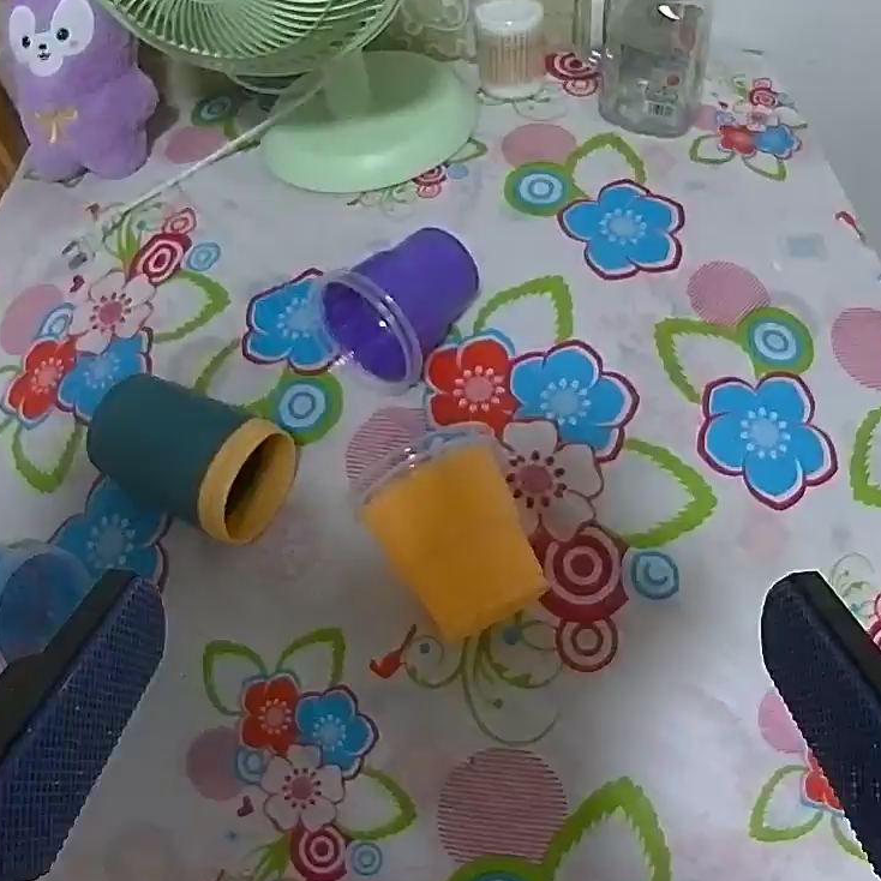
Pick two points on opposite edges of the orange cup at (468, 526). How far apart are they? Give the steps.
True size: about 6.4 cm
Opposite edges: (395, 573), (513, 499)
Apparent size = sqrt((513 - 395)^2 + (573 - 499)^2) = 139 px
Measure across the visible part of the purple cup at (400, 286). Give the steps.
True size: about 9.3 cm
Opposite edges: (350, 359), (440, 230)
Apparent size = sqrt((440 - 350)^2 + (359 - 230)^2) = 157 px
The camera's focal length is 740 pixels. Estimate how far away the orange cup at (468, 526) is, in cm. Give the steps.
Depth = focal length * true size / apparent size = 740 * 6.4 / 139 = 34.1 cm
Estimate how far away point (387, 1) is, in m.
0.38
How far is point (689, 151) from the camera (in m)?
0.53
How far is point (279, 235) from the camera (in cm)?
51.1
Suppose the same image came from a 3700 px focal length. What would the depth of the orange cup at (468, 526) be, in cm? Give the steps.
Depth = focal length * true size / apparent size = 3700 * 6.4 / 139 = 170.4 cm
